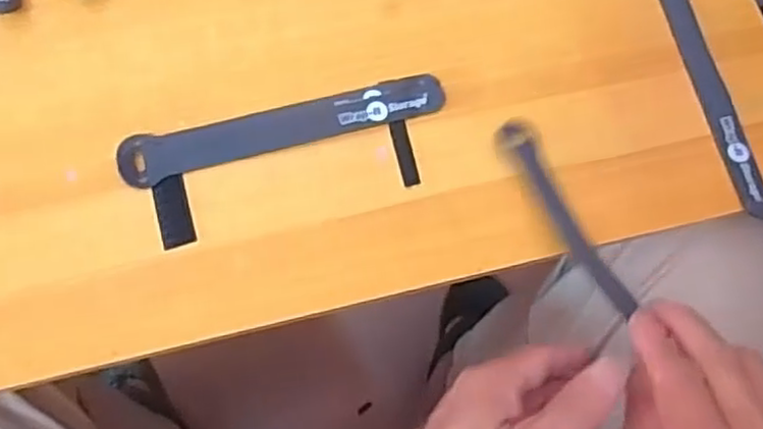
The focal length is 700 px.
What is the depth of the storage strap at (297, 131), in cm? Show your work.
Endpoints: (117, 168), (445, 97)
Physical size: about 20.7 cm
Size in pixels = sqrt((445 - 117)^2 + (168 - 97)^2) = 336 px
Distance = focal length * physical size / size in pixels = 700 * 20.7 / 336 = 43.1 cm
